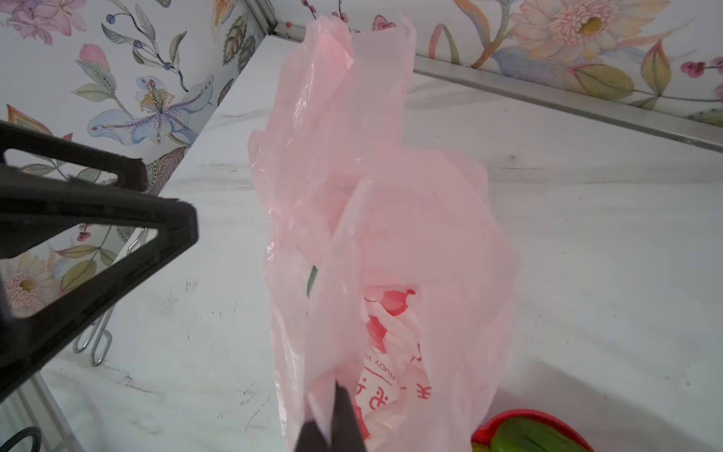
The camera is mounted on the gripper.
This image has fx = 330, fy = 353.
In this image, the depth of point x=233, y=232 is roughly 50.0cm.
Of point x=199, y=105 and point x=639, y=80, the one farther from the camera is point x=199, y=105.
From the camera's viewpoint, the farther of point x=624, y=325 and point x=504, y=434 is point x=624, y=325.
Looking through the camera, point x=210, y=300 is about 47.3cm away.
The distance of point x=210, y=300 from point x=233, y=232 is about 10.0cm.
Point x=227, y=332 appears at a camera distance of 44.9cm.
